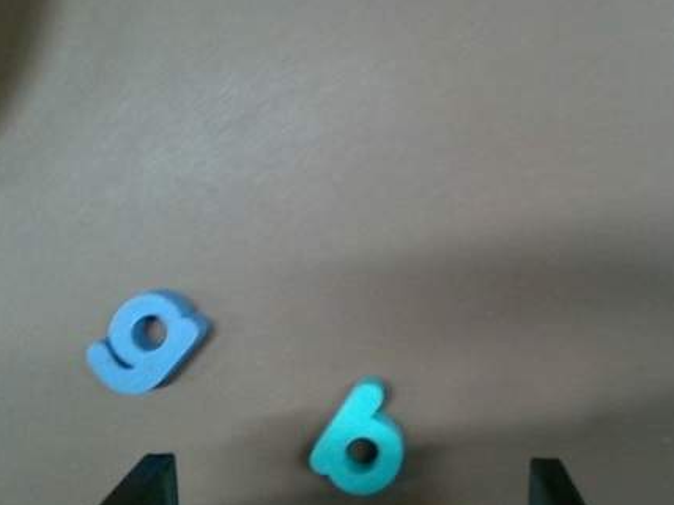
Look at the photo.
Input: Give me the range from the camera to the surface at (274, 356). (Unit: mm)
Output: 193
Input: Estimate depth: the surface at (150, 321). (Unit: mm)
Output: 196
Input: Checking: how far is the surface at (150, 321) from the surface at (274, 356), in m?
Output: 0.040
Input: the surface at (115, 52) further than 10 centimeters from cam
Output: Yes.
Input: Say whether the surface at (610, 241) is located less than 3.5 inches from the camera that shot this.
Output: No.
